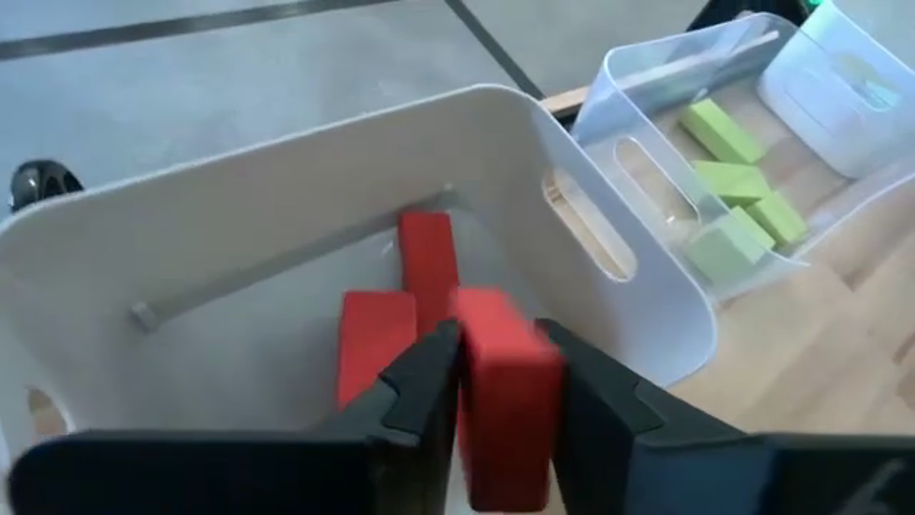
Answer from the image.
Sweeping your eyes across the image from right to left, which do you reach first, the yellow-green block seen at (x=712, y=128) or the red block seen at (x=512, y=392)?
the yellow-green block
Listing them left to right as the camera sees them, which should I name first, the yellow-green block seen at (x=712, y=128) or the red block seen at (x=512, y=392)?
the red block
